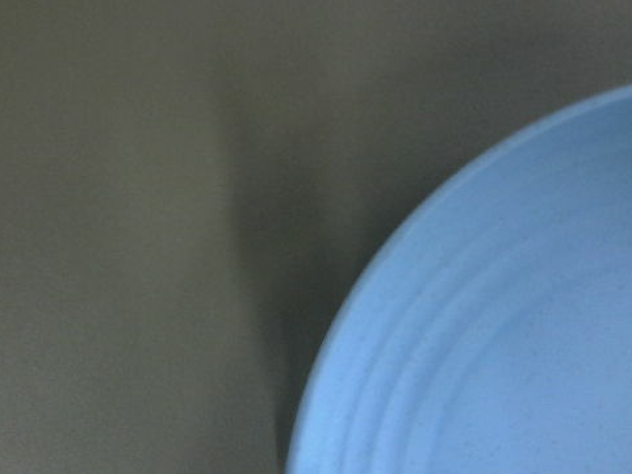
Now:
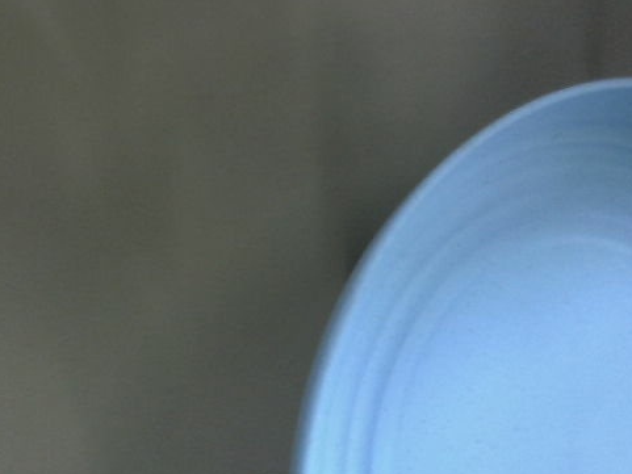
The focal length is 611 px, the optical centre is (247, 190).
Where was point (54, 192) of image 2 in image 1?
out of view
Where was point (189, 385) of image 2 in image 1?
out of view
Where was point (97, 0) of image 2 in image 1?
out of view
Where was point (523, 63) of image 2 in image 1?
out of view
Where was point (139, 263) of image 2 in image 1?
out of view
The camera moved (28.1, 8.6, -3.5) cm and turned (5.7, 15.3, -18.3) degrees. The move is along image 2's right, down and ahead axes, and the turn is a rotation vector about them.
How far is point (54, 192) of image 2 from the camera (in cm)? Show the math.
Same point in image 1: out of view, so can't triangulate
Estimated depth ≈ 26.9 cm
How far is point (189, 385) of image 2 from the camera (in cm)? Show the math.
Same point in image 1: out of view, so can't triangulate
Estimated depth ≈ 28.8 cm
